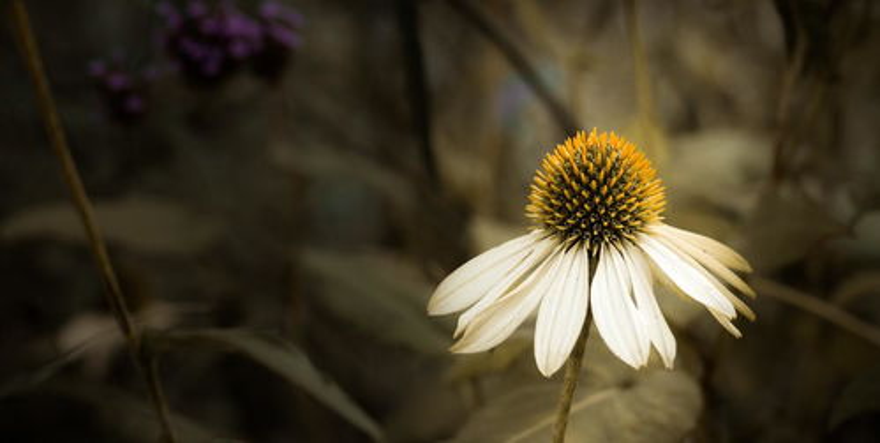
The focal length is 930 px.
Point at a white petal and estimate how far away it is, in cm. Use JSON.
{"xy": [563, 313], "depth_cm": 20.0}
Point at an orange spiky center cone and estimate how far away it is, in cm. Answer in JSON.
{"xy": [595, 191], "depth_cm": 23.4}
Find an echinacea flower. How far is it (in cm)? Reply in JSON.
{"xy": [602, 246], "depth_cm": 22.1}
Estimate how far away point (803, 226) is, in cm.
27.6
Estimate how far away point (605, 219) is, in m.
0.227
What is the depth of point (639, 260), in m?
0.217
